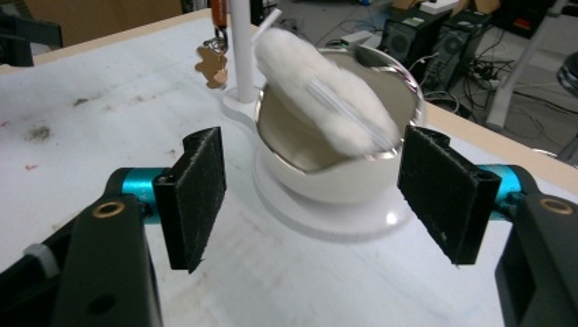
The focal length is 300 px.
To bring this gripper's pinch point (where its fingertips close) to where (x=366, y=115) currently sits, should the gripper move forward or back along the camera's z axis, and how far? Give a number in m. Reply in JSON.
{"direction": "forward", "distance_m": 0.064}

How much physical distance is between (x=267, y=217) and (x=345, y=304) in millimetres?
94

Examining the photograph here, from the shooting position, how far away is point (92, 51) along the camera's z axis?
0.475 meters

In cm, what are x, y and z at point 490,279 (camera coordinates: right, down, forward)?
(15.5, 9.0, 22.6)

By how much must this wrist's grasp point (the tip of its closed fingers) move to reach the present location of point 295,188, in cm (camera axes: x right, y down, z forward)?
(-0.4, 1.4, 12.2)

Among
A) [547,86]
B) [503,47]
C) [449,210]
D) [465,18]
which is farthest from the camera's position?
[503,47]

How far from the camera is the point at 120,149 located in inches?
12.48

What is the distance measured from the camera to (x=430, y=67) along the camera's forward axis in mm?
1549

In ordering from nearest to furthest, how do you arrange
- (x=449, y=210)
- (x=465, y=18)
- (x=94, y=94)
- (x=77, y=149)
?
(x=449, y=210) < (x=77, y=149) < (x=94, y=94) < (x=465, y=18)

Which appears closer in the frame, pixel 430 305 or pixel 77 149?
pixel 430 305

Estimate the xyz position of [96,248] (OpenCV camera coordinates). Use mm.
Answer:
(-38, 17, 57)

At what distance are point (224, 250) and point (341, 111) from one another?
14.6 centimetres

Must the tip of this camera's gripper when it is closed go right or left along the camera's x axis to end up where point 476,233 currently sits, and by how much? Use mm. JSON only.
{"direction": "right", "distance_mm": 41}

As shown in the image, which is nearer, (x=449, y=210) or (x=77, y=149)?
(x=449, y=210)

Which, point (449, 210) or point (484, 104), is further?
point (484, 104)

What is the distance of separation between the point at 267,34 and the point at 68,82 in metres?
0.364

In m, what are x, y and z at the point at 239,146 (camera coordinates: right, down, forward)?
(-0.054, -0.018, 0.323)

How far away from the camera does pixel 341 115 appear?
0.564 feet

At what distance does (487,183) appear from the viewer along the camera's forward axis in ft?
0.241

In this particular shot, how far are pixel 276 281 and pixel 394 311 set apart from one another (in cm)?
8.7

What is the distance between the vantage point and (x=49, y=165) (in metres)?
0.297

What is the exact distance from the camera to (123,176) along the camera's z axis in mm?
85

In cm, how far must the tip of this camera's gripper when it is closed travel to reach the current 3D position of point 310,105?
7.4

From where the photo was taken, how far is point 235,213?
0.263m

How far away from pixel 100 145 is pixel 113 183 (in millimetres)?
286

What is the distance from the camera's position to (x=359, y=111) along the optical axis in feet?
0.570

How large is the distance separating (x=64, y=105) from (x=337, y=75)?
367 millimetres
